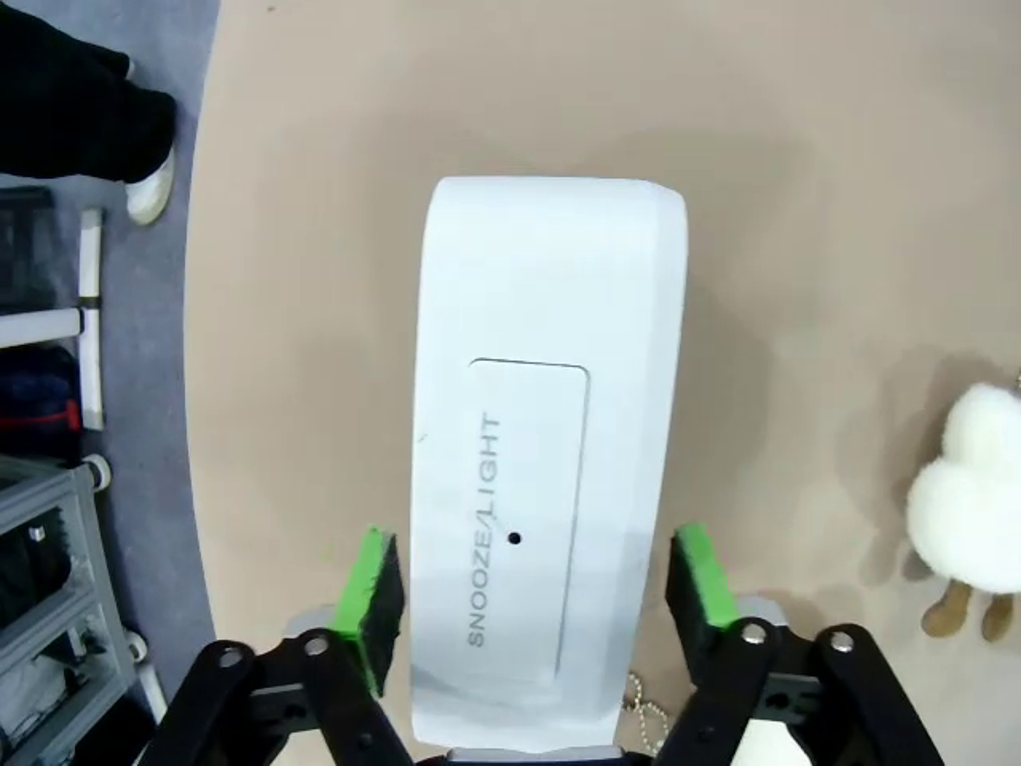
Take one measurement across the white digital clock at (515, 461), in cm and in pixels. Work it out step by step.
Real size ~ 4.6 cm
Opposite edges: (412, 455), (662, 471)
Size in pixels = sqrt((662 - 412)**2 + (471 - 455)**2) = 251 px
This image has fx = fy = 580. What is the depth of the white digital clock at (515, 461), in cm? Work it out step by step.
Distance from the camera = focal length * real size / size in pixels = 580 * 4.6 / 251 = 10.6 cm
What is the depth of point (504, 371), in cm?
10.0
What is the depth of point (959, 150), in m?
0.154
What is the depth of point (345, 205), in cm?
16.9
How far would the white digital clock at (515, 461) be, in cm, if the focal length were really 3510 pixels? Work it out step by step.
Distance from the camera = focal length * real size / size in pixels = 3510 * 4.6 / 251 = 64.3 cm
